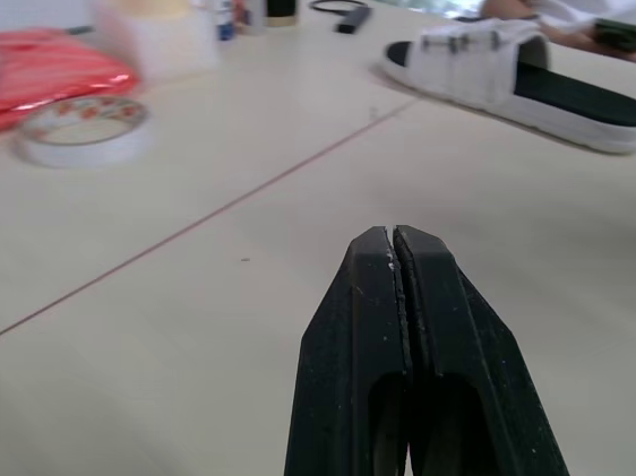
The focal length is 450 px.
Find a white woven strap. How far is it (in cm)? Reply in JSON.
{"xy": [464, 65], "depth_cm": 37.9}
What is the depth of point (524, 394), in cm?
5.8
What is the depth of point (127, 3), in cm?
38.2
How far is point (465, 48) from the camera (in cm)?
37.5
